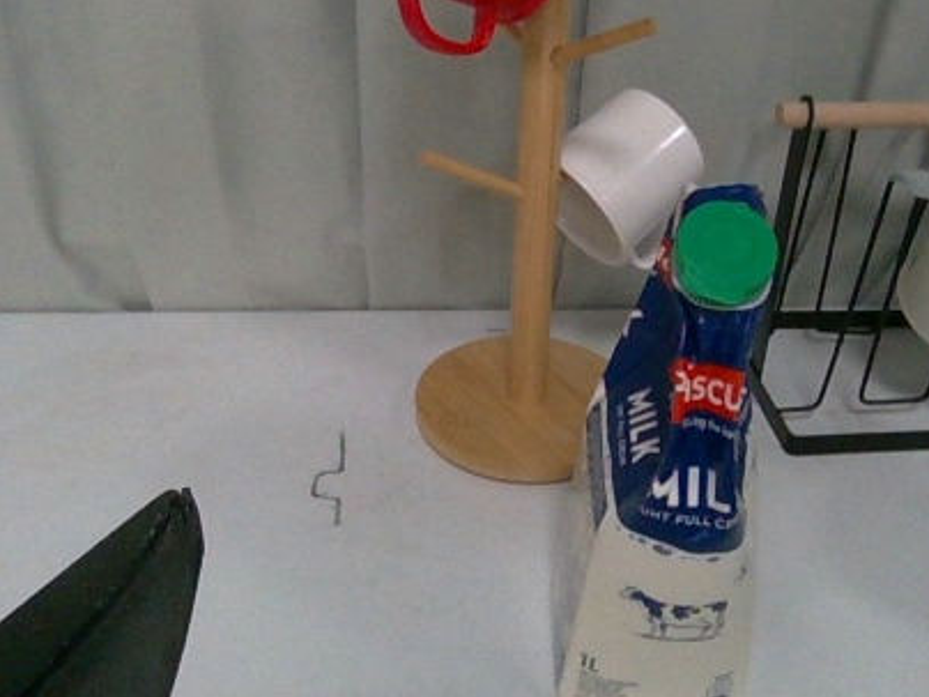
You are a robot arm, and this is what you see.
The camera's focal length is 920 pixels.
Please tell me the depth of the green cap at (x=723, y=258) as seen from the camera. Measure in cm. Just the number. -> 26.6
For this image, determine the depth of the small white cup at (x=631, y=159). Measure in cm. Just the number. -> 45.0
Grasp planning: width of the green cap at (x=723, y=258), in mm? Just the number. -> 30
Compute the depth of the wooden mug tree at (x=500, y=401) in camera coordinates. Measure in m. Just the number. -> 0.516
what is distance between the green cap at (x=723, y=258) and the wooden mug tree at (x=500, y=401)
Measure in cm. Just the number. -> 26.5
